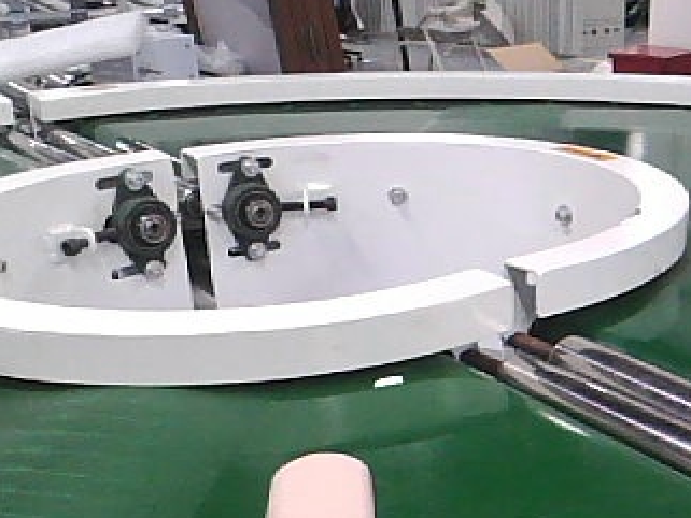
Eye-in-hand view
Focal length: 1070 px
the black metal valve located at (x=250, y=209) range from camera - 109.2 cm
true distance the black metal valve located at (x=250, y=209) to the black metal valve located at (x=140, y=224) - 11.8 cm
